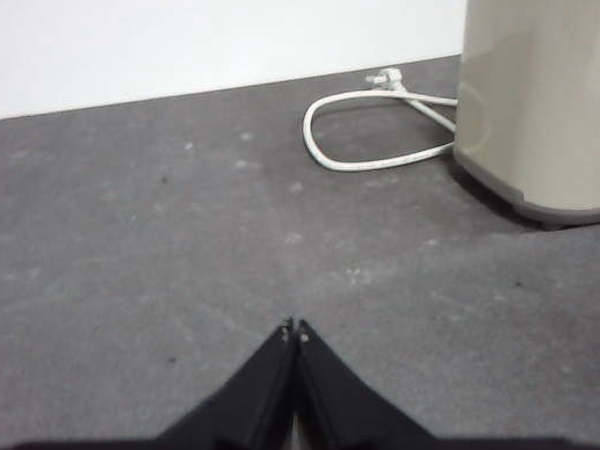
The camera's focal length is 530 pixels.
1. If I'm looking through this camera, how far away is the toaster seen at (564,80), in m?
0.327m
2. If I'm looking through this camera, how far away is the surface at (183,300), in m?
0.348m
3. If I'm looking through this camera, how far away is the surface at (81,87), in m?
0.713m
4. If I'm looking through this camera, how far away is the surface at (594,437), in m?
0.242m
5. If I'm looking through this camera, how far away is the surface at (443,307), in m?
0.325m
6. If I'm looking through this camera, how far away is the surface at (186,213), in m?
0.448m
